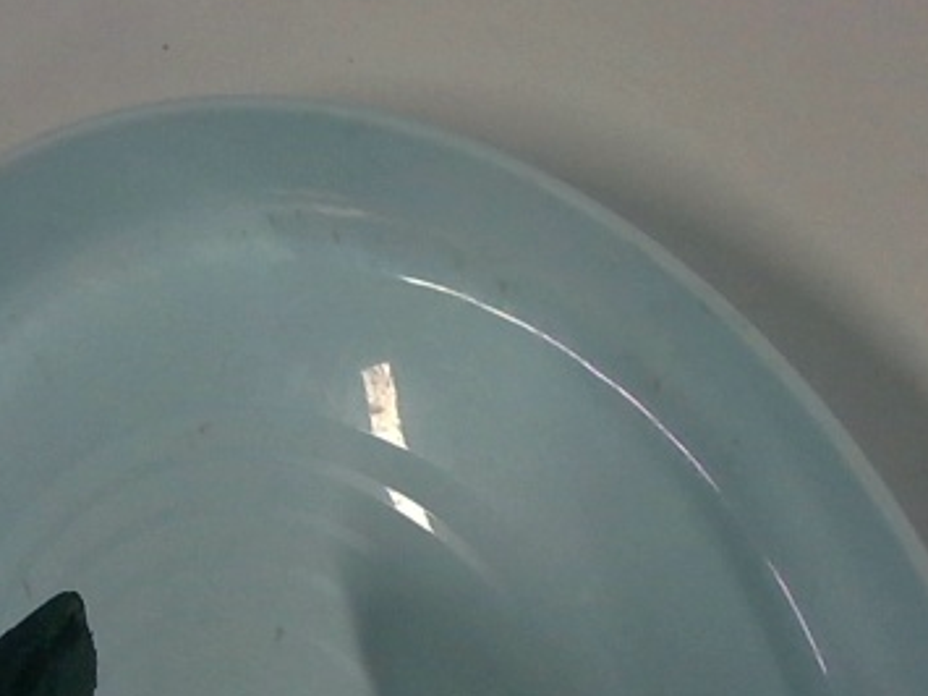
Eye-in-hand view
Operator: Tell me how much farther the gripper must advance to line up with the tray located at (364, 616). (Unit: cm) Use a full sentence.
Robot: To be level with the tray located at (364, 616), the gripper must still advance 2 centimetres.
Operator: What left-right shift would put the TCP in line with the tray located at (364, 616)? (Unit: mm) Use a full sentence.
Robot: For the fingers to line up with the tray located at (364, 616), the hand should shift 17 millimetres left.
